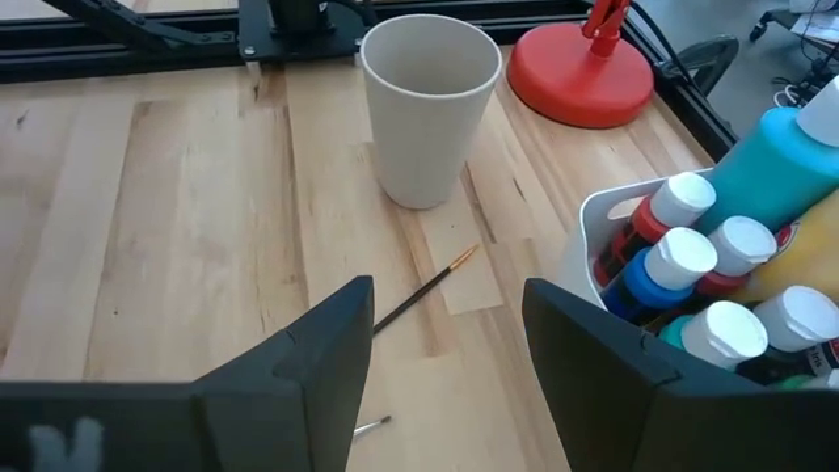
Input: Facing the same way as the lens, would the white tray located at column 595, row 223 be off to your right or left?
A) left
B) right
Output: B) right
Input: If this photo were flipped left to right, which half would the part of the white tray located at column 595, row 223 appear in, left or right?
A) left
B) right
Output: A) left
